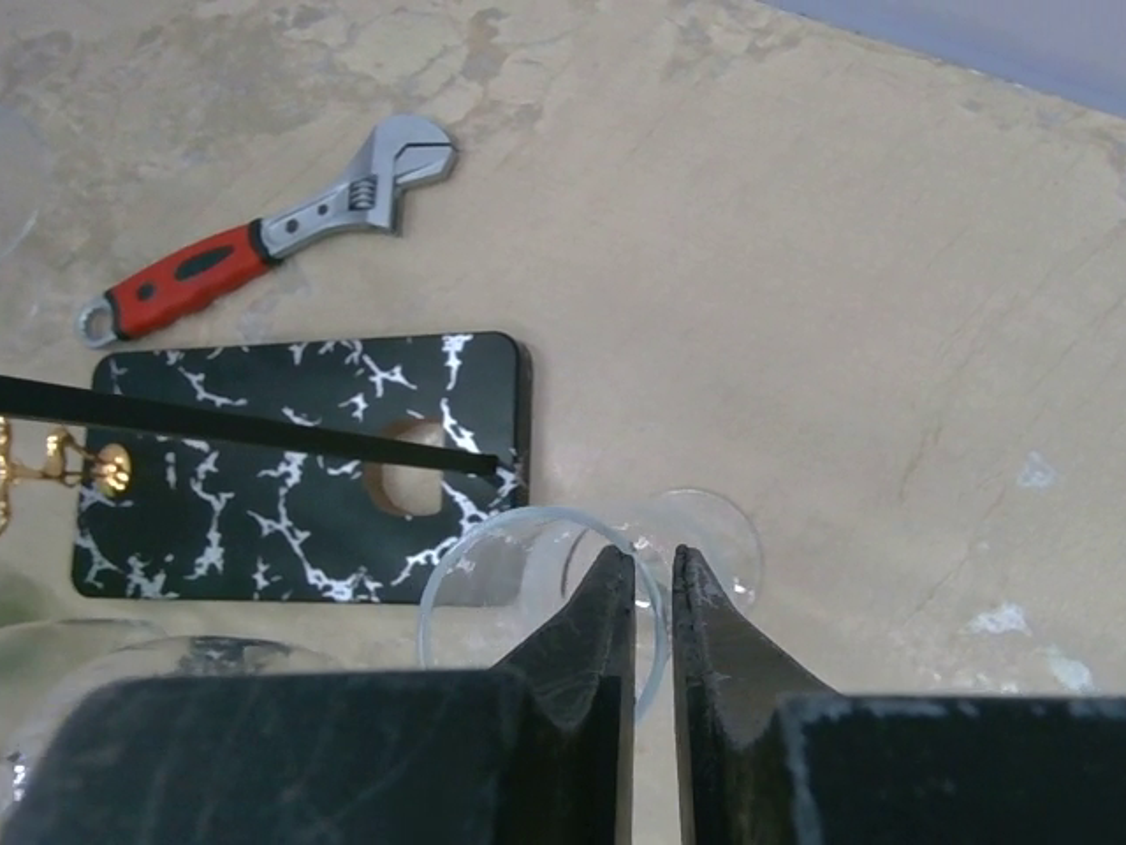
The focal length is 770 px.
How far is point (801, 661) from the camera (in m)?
0.364
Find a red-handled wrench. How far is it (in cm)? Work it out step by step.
Pixel: (407, 157)
Edge pixels: (126, 339), (449, 141)
Size in the image = sqrt((449 - 126)**2 + (339 - 141)**2) = 379 px
Physical size ~ 22.6 cm
Depth = focal length * physical size / size in the image = 770 * 22.6 / 379 = 45.9 cm
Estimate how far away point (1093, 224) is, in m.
0.368
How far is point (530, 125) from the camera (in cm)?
43.2
